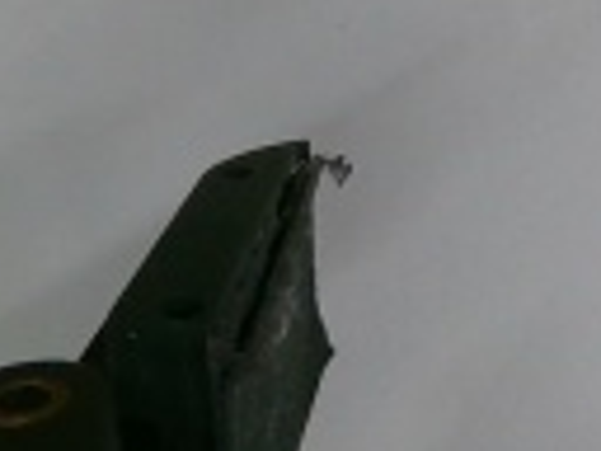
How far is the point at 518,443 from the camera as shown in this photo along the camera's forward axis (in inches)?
7.64

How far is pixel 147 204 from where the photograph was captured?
0.19 m

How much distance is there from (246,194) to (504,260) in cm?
11.4

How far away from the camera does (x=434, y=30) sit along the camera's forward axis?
8.04 inches

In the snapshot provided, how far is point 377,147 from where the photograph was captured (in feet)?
0.65

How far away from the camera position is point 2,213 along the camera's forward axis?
188mm

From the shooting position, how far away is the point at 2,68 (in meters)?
0.19

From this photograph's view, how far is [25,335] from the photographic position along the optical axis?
0.607 ft

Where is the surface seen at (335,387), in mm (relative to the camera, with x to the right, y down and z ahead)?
(7, 30, 191)

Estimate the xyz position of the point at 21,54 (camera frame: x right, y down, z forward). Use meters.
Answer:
(-0.049, -0.031, 0.192)

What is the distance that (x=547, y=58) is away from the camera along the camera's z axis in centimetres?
20.7

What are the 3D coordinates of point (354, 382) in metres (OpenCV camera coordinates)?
(0.011, 0.029, 0.192)

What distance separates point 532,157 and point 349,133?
1.49 inches

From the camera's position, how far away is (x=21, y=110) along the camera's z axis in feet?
0.63

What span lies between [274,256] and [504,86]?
0.412ft
